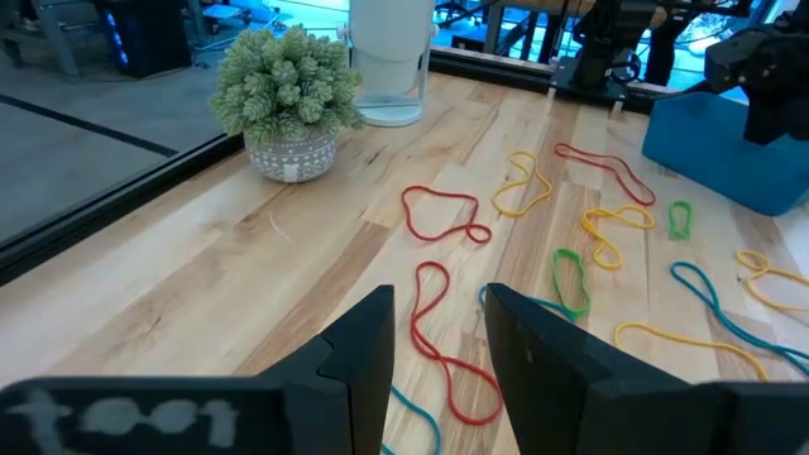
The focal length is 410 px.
Q: Figure out the distance from the fingertips to the spiky green plant ball. Roughly is fine.
A: Close to 30 cm.
